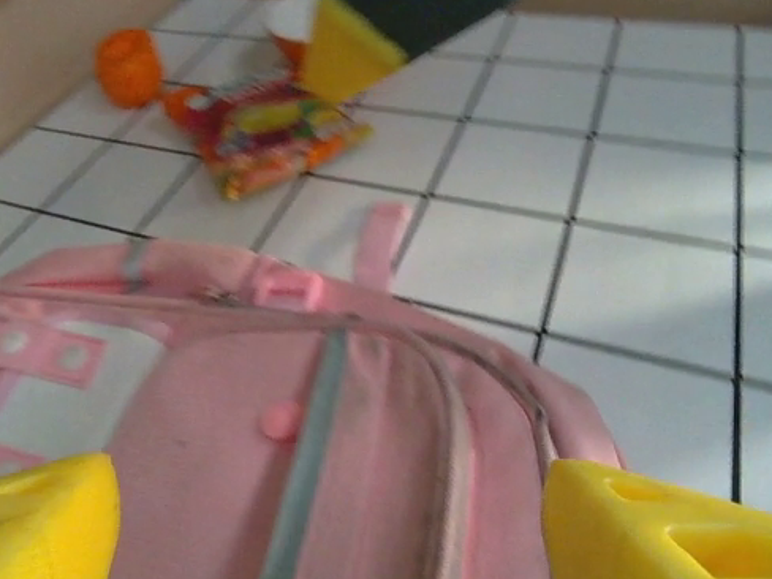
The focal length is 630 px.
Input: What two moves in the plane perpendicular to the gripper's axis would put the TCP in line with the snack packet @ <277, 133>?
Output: left 37 mm; down 56 mm
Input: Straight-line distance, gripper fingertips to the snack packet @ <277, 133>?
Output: approx. 419 mm
